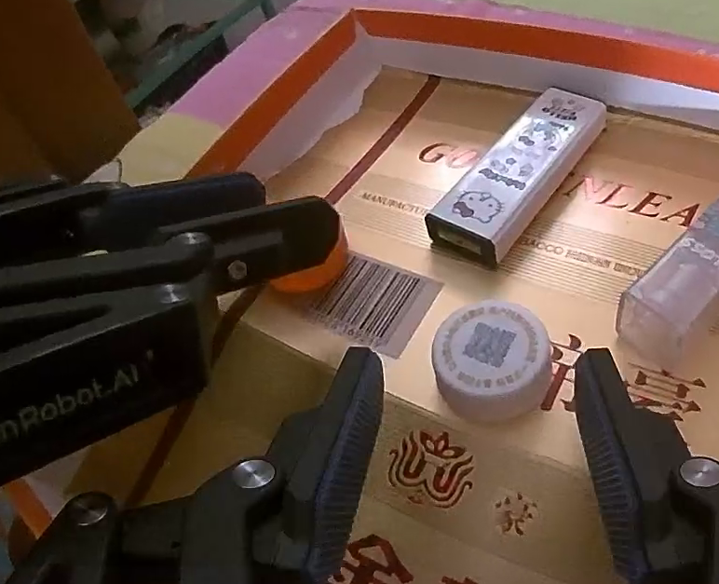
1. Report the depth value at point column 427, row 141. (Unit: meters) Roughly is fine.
0.21 m
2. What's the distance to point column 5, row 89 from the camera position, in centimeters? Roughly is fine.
22 cm
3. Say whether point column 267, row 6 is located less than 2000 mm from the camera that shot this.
yes
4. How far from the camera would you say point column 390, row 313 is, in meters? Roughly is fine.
0.17 m
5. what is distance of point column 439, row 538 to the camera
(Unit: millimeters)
130 mm
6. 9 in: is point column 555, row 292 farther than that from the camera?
no
